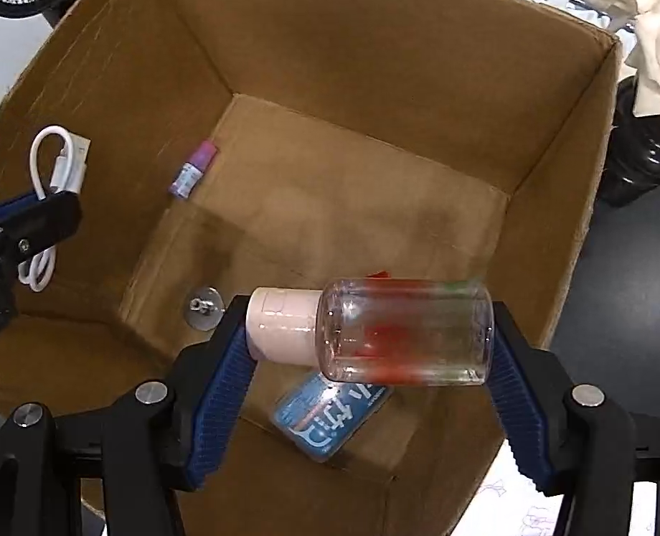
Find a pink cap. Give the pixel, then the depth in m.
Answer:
[283,325], 0.105 m

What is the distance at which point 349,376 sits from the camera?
104mm

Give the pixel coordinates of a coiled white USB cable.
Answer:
[57, 171]

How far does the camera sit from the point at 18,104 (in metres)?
0.200

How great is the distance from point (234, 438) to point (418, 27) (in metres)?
0.291

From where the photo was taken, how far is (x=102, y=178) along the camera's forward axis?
11.90 inches

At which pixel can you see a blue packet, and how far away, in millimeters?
[329,412], 308 millimeters

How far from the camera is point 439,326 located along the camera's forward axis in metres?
0.098

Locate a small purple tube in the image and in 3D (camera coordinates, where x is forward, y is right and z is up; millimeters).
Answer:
(193,169), at (373, -122, 84)

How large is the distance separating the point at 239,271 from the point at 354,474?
0.627ft

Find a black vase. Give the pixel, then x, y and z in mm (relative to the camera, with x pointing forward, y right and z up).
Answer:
[648, 145], at (250, 230, 80)

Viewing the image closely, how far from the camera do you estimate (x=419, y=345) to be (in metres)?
0.098

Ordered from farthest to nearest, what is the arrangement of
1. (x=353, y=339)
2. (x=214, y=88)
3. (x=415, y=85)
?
(x=214, y=88)
(x=415, y=85)
(x=353, y=339)

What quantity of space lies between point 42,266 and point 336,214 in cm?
24.1

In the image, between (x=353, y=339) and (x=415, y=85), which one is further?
(x=415, y=85)

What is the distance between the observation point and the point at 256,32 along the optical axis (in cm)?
27.4

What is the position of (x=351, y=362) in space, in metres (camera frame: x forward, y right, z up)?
(0.102, 0.005, -0.022)

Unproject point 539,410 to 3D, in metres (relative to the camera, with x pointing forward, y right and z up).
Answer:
(0.074, 0.038, -0.028)

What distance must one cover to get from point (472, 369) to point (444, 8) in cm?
16.4

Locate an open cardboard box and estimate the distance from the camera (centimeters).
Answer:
(351, 28), 22.4 centimeters

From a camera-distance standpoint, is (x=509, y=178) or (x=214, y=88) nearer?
(x=509, y=178)

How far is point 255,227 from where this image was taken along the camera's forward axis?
0.373 metres

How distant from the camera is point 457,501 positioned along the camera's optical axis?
5.23 inches
